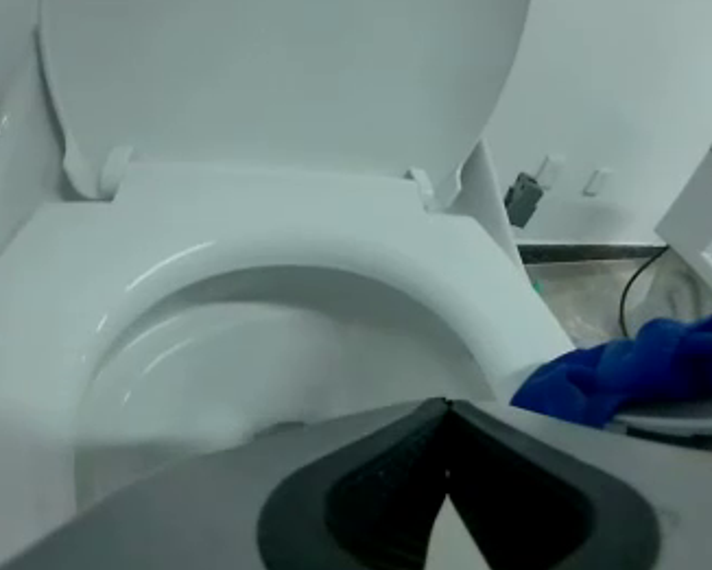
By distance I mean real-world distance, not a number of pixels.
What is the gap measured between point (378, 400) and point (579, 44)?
0.776 metres

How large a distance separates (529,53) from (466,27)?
1.452 ft

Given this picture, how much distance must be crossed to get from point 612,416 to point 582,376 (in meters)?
0.026

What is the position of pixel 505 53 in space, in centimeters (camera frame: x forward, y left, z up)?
(22.1, -12.1, 20.1)

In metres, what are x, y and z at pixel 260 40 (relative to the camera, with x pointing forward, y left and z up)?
(0.205, 0.078, 0.172)

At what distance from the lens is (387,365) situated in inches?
12.64

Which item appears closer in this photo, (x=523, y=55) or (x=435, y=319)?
(x=435, y=319)

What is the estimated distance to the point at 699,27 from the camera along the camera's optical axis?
1.373 feet

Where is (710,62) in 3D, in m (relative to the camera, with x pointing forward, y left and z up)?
(0.502, -1.081, 0.694)

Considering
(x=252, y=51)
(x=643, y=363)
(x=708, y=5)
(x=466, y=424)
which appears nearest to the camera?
(x=466, y=424)

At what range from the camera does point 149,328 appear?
258 mm

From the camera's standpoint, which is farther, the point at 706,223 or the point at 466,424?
the point at 706,223

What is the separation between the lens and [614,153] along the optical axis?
72.9 centimetres

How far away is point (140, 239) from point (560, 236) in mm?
1131

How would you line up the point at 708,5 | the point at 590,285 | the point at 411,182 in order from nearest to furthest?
the point at 411,182 → the point at 708,5 → the point at 590,285

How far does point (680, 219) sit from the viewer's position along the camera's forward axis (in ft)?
1.993

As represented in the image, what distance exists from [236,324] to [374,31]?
26.8 cm

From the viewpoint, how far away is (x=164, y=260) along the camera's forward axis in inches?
7.54

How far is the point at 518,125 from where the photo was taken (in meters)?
0.616

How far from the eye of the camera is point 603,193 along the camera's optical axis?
85.1 centimetres

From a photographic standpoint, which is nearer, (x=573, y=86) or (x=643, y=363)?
(x=643, y=363)

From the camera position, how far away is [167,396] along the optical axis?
272 millimetres

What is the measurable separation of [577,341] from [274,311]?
894mm
